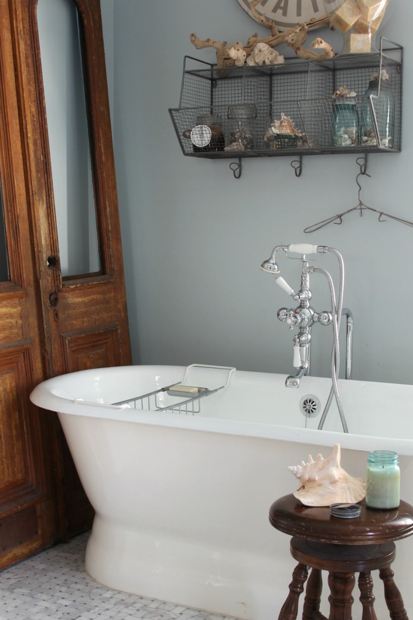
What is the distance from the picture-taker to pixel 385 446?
2188mm

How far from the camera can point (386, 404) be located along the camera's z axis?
9.38 ft

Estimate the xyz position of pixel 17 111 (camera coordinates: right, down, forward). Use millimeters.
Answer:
(-673, -708, 2990)

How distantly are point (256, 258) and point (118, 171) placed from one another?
2.49 ft

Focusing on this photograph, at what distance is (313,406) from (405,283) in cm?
59

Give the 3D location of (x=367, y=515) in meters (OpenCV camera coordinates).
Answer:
(0.38, 0.49, 2.00)

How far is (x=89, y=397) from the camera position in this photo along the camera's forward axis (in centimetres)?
307

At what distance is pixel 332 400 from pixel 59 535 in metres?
1.13

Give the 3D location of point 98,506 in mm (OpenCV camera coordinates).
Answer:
(-360, 651, 2799)

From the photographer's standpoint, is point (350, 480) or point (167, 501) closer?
point (350, 480)

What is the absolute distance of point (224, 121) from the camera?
3.22 meters

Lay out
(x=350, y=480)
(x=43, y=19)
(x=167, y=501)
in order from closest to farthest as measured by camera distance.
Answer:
(x=350, y=480), (x=167, y=501), (x=43, y=19)

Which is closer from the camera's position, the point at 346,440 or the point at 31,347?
the point at 346,440

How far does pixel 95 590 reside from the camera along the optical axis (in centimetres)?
274

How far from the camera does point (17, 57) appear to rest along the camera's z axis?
9.76ft

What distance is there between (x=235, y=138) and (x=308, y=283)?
632mm

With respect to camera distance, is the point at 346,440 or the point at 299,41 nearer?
the point at 346,440

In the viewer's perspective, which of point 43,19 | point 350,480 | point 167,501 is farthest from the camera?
point 43,19

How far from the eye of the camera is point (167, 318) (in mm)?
3626

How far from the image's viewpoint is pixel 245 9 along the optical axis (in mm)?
3273

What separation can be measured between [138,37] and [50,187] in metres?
0.89

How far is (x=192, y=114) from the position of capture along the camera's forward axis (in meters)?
3.32

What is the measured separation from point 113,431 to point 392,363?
3.70ft
